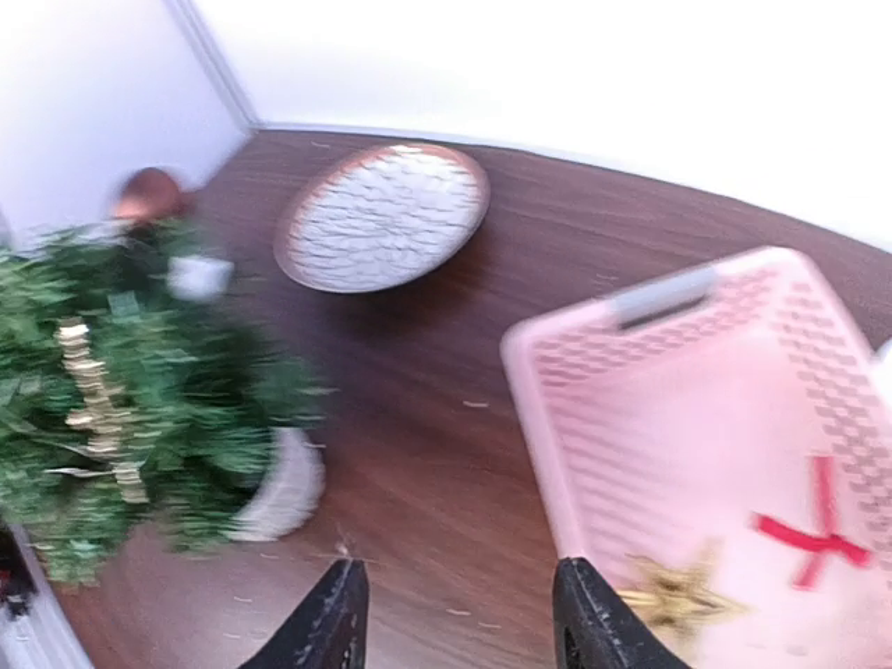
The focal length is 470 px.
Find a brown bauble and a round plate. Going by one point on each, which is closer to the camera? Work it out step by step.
Brown bauble: at (149, 198), depth ≈ 20.1 cm
Round plate: at (397, 208), depth ≈ 46.9 cm
Depths: 20.1 < 46.9
Answer: brown bauble
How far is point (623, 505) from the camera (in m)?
0.28
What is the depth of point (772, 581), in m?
0.23
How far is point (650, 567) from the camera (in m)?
0.26
